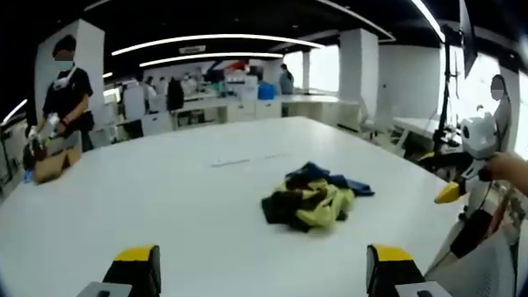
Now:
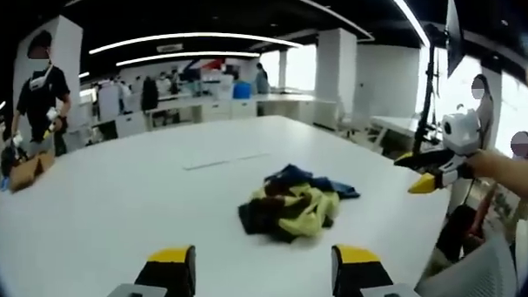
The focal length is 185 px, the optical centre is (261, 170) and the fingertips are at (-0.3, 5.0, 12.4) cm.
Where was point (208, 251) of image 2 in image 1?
[228, 241]
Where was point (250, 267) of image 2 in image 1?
[269, 253]
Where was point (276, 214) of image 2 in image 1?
[295, 206]
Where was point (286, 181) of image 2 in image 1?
[305, 177]
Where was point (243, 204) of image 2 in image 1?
[265, 197]
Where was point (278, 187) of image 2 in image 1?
[298, 182]
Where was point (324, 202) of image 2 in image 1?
[338, 197]
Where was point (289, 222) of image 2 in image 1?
[306, 213]
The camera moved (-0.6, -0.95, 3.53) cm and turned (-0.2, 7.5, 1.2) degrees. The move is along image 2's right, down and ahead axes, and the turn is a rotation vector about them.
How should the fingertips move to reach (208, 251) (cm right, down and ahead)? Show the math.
Same point in image 1: (228, 241)
Lens distortion: too large to triangulate
Depth ≈ 27.0 cm
Right of the camera ≈ -8.5 cm
Down from the camera ≈ 13.0 cm
Offset = (right, down, depth) − fingertips = (-8.5, 13.0, 27.0) − (-0.3, 5.0, 12.4) = (-8.2, 8.0, 14.6) cm
Between the fingers? no
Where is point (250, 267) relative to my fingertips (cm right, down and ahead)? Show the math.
Same point in image 1: (269, 253)
Lens distortion: too large to triangulate
Depth ≈ 24.7 cm
Right of the camera ≈ -1.7 cm
Down from the camera ≈ 14.4 cm
Offset = (right, down, depth) − fingertips = (-1.7, 14.4, 24.7) − (-0.3, 5.0, 12.4) = (-1.4, 9.4, 12.3) cm
Between the fingers? no
